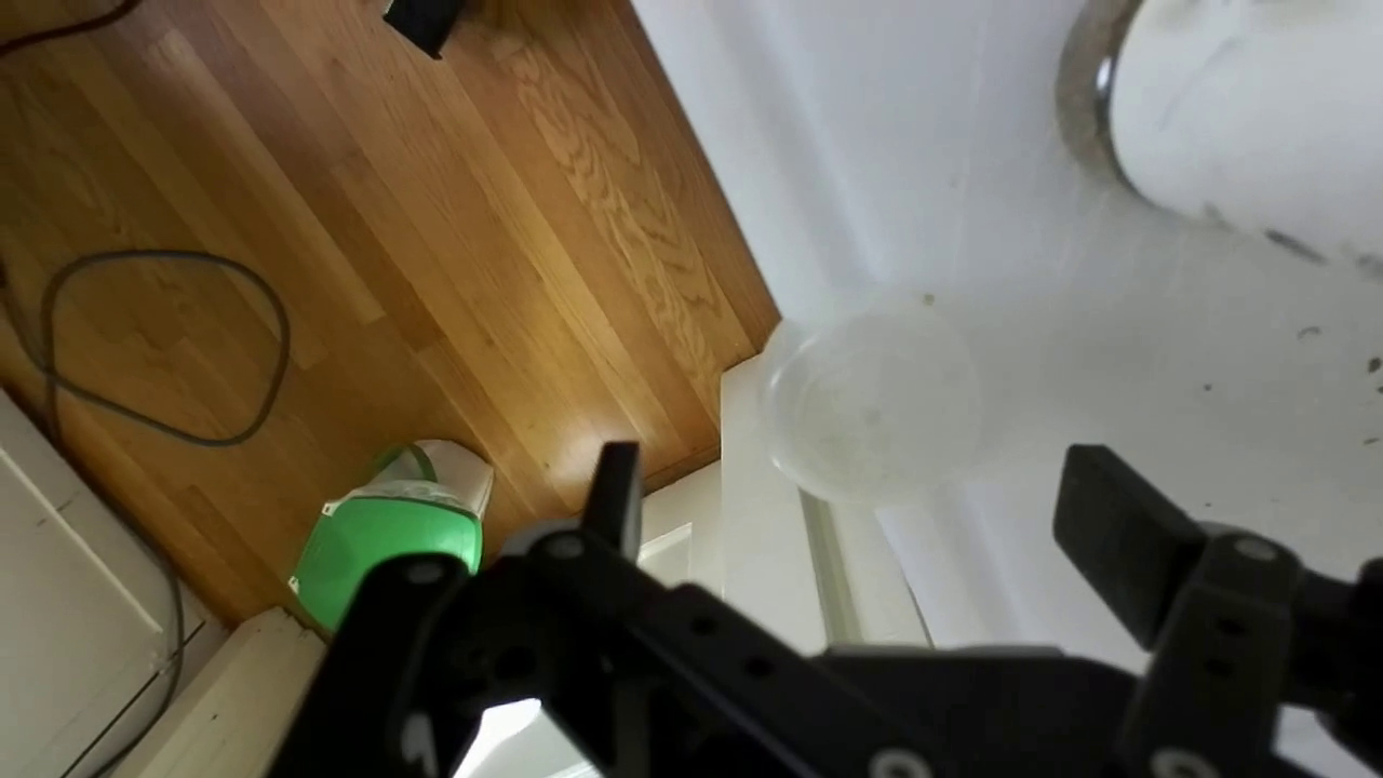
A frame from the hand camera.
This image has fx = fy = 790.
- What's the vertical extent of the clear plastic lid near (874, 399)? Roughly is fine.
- 2 centimetres
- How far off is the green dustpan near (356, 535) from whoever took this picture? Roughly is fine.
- 108 centimetres
